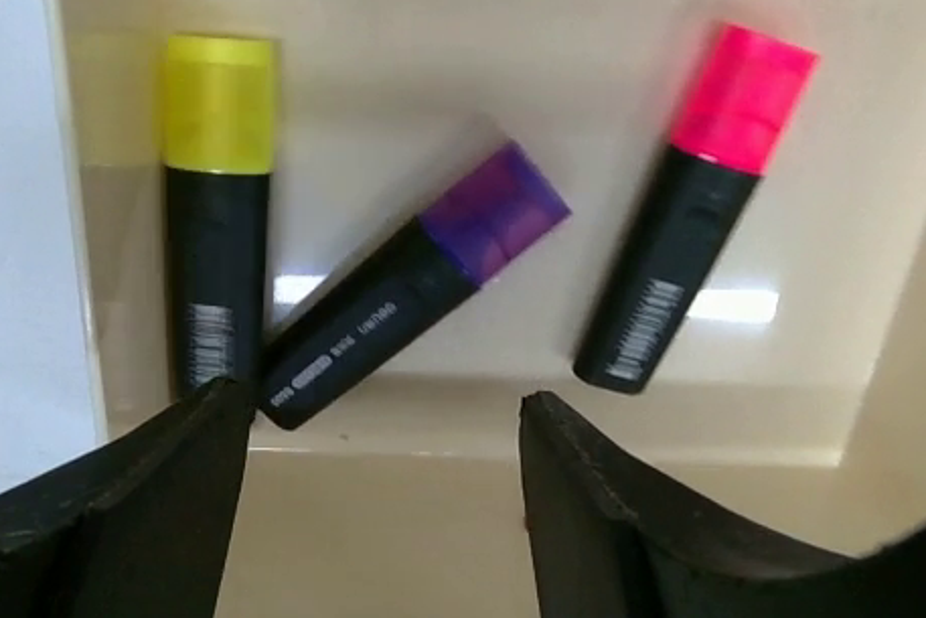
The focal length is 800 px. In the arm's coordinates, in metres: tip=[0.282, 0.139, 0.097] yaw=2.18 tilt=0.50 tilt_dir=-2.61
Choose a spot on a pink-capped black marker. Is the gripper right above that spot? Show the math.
Pink-capped black marker: pixel (756, 73)
Spot straight below the gripper: (379, 278)
Error right in the image ≈ 0.094 m
Error up in the image ≈ 0.053 m
Image right, in the arm's axes = (cos(yaw), sin(yaw)) = (cos(2.18), sin(2.18)) = (-0.572, 0.820)
Image up, in the arm's axes = (-sin(yaw), cos(yaw)) = (-0.820, -0.572)
Move = error right * image right + error up * image up = 0.094 * (-0.572, 0.820) + 0.053 * (-0.820, -0.572) = (-0.097, 0.047) m
Goal = tip + move = (0.282, 0.139) + (-0.097, 0.047) = (0.185, 0.186) m
Length of the move = sqrt((-0.097)^2 + 0.047^2) = 0.108 m
Lined up (within 0.02 m)? 0.108 >= 0.02, so no
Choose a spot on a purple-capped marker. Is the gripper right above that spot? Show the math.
Purple-capped marker: pixel (503, 205)
Spot straight below the gripper: (379, 278)
Error right in the image ≈ 0.033 m
Error up in the image ≈ 0.020 m
Image right, in the arm's axes = (cos(yaw), sin(yaw)) = (cos(2.18), sin(2.18)) = (-0.572, 0.820)
Image up, in the arm's axes = (-sin(yaw), cos(yaw)) = (-0.820, -0.572)
Move = error right * image right + error up * image up = 0.033 * (-0.572, 0.820) + 0.020 * (-0.820, -0.572) = (-0.035, 0.016) m
Goal = tip + move = (0.282, 0.139) + (-0.035, 0.016) = (0.247, 0.155) m
Length of the move = sqrt((-0.035)^2 + 0.016^2) = 0.038 m
Lined up (within 0.02 m)? 0.038 >= 0.02, so no
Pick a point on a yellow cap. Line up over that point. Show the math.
Yellow cap: pixel (219, 78)
Spot straight below the gripper: (379, 278)
Error right in the image ≈ -0.037 m
Error up in the image ≈ 0.052 m
Image right, in the arm's axes = (cos(yaw), sin(yaw)) = (cos(2.18), sin(2.18)) = (-0.572, 0.820)
Image up, in the arm's axes = (-sin(yaw), cos(yaw)) = (-0.820, -0.572)
Move = error right * image right + error up * image up = -0.037 * (-0.572, 0.820) + 0.052 * (-0.820, -0.572) = (-0.021, -0.060) m
Goal = tip + move = (0.282, 0.139) + (-0.021, -0.060) = (0.261, 0.079) m
Length of the move = sqrt((-0.021)^2 + (-0.060)^2) = 0.064 m
Already lined up (within 0.02 m)? 0.064 >= 0.02, so no
